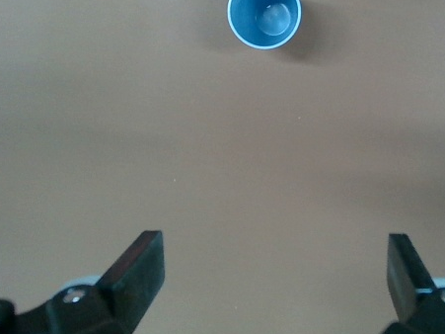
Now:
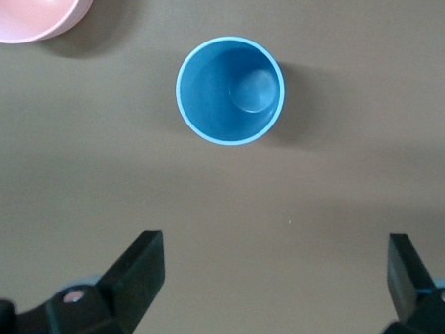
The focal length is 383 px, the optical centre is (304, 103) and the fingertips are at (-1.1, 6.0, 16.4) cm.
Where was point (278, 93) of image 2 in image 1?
[295, 15]
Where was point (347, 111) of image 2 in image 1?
[343, 36]
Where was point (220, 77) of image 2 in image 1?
[251, 7]
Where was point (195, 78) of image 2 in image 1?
[238, 5]
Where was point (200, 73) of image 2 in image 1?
[240, 2]
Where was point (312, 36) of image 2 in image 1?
out of view
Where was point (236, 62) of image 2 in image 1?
out of view
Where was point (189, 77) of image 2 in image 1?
[235, 3]
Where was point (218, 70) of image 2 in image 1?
[250, 2]
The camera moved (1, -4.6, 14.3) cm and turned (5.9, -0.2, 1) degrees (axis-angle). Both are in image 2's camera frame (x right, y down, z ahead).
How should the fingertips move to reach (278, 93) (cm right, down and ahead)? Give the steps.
Match in image 1: (295, 15)
Lens distortion: small
Without the rotation = (295, 15) rotated by (-5.9, 0.2, -1) degrees = (295, 56)
Shift in y = 56 - 93 = -37 px
Pixels from centre = 56 - 103 = -47 px
Depth = (focal length * move down - pixels from centre * move ahead) / shift = (383 * (-4.6) - (-47) * 14.3) / (-37) = (-1761.8 - (-672.1)) / (-37) = -1089.7 / (-37) = 29.5 cm
Right of the camera = (x - centre x) * depth / focal length = (278 - 304) * 29.5 / 383 = -2.0 cm
Down from the camera = (y - centre y) * depth / focal length = (93 - 103) * 29.5 / 383 = -0.8 cm
From the fingertips = (right, down, depth) - fingertips = (-2.0, -0.8, 29.5) - (-1.1, 6.0, 16.4) = (-0.9, -6.8, 13.1) cm
Between the fingers? no
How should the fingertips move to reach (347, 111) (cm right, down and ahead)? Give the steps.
Match in image 1: (343, 36)
Lens distortion: small
Without the rotation = (343, 36) rotated by (-5.9, 0.2, -1) degrees = (343, 75)
Shift in y = 75 - 111 = -36 px
Pixels from centre = 75 - 103 = -28 px
Depth = (focal length * move down - pixels from centre * move ahead) / shift = (383 * (-4.6) - (-28) * 14.3) / (-36) = (-1761.8 - (-400.4)) / (-36) = -1361.4 / (-36) = 37.8 cm
Right of the camera = (x - centre x) * depth / focal length = (347 - 304) * 37.8 / 383 = 4.2 cm
Down from the camera = (y - centre y) * depth / focal length = (111 - 103) * 37.8 / 383 = 0.8 cm
From the fingertips = (right, down, depth) - fingertips = (4.2, 0.8, 37.8) - (-1.1, 6.0, 16.4) = (5.3, -5.2, 21.4) cm
Between the fingers? no
